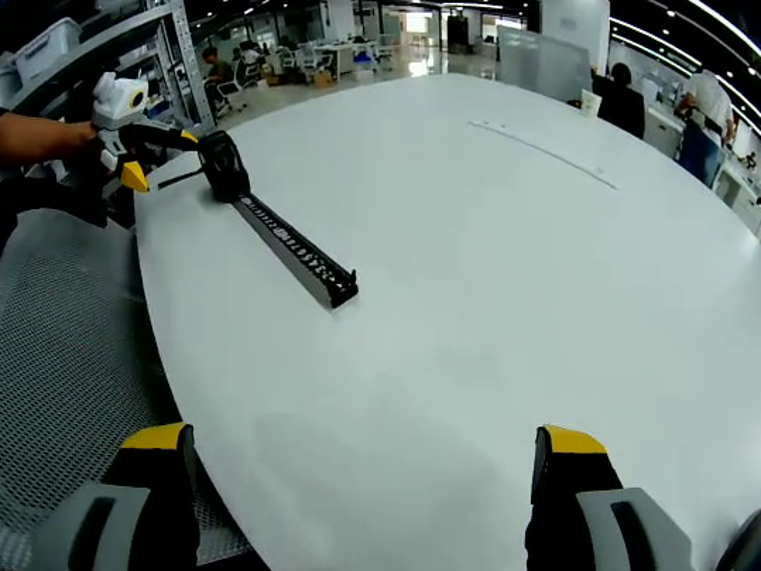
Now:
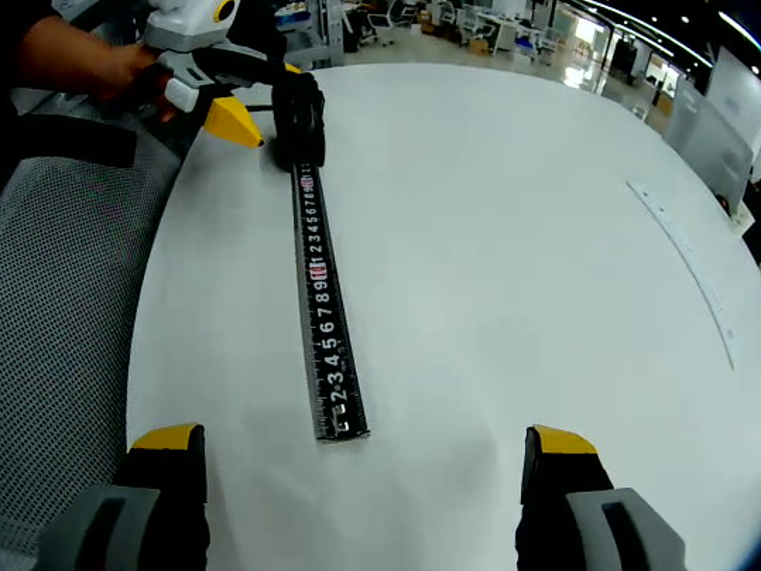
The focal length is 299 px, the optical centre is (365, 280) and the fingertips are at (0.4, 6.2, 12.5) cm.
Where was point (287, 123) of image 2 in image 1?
[213, 169]
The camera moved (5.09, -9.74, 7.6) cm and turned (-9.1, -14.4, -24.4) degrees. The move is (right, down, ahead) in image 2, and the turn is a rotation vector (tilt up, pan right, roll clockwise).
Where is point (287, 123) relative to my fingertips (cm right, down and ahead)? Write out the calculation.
Match in image 1: (213, 169)
Lens distortion: too large to triangulate
Estimated depth ≈ 25.0 cm
Right of the camera ≈ -7.5 cm
Down from the camera ≈ -14.9 cm
Offset = (right, down, depth) − fingertips = (-7.5, -14.9, 25.0) − (0.4, 6.2, 12.5) = (-7.9, -21.1, 12.5) cm
Is that point where the fingertips would close? no
